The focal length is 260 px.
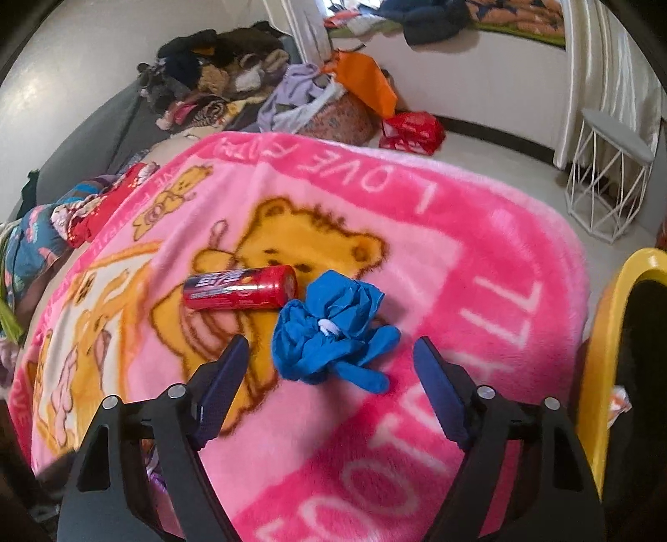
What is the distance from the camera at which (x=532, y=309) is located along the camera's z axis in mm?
130

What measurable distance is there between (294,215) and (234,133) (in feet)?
1.389

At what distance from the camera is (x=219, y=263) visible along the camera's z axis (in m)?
0.236

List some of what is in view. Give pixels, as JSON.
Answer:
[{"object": "round yellow-rimmed bin", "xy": [604, 333]}]

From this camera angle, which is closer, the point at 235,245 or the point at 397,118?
the point at 235,245

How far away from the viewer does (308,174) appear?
0.863ft

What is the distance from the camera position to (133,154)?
4.264 feet

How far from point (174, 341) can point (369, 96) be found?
139.3 cm

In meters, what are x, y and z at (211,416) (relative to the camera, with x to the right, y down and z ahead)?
(-0.041, 0.049, 0.070)

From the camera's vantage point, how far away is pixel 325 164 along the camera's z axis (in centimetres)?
27.0

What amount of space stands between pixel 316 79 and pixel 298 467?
4.879 ft

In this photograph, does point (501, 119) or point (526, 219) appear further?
point (501, 119)

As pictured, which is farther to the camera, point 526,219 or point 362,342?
point 526,219

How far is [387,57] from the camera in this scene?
1052mm

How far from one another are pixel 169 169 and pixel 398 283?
67.5cm

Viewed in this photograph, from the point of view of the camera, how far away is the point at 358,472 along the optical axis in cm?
10.6

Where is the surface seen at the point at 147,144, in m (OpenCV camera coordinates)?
(-1.376, -0.967, 1.349)

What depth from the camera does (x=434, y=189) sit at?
0.686 ft
